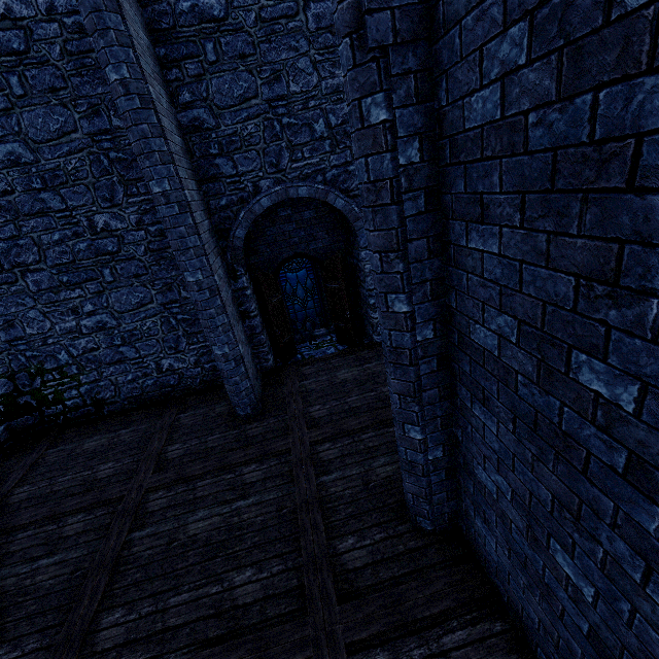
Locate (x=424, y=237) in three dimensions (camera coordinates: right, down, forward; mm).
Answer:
(785, -759, 2715)

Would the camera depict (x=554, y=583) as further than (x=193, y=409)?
No

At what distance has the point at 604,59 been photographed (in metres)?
1.22

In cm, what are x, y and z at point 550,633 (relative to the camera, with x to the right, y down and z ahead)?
(177, 244, 264)

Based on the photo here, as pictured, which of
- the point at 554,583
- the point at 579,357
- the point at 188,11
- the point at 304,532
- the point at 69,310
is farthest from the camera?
the point at 69,310

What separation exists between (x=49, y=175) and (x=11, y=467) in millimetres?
6289

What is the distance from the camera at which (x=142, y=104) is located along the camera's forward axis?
4.88 metres

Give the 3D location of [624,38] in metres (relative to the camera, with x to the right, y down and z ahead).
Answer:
(1.02, -1.01, 1.14)

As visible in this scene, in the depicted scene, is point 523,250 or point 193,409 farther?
point 193,409

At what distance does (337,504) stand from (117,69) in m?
6.96

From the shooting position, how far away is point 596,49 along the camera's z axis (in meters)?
1.24

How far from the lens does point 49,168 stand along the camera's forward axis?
641 centimetres

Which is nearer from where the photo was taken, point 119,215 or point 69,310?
point 119,215

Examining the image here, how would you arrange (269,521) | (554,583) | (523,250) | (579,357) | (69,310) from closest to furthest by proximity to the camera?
(579,357) → (523,250) → (554,583) → (269,521) → (69,310)

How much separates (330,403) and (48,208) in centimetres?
697

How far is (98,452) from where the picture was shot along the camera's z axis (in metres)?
7.12

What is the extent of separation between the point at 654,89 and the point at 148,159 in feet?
19.2

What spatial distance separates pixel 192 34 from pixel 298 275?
6333 millimetres

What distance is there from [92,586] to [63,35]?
8.80 meters

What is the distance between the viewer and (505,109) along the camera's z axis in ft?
5.71

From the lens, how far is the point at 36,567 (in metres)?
4.88

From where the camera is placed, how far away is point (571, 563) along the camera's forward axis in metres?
2.15

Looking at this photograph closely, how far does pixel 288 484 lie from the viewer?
17.6 feet
